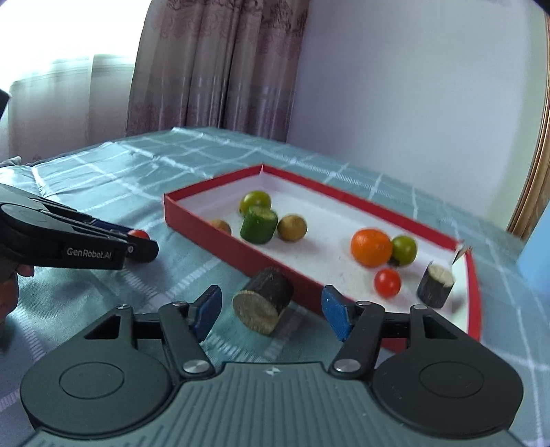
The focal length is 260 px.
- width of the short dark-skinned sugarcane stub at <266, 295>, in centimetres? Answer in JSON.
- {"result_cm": 3.0}
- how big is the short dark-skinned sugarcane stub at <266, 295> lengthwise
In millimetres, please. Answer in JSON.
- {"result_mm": 45}
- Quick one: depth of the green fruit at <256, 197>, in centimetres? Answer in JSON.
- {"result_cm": 28.8}
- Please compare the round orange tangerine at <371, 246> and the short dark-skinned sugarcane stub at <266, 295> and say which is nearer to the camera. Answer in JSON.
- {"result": "short dark-skinned sugarcane stub"}
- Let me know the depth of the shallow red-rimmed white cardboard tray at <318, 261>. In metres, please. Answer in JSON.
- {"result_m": 0.253}
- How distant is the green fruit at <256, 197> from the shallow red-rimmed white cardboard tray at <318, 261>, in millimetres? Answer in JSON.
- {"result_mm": 99}
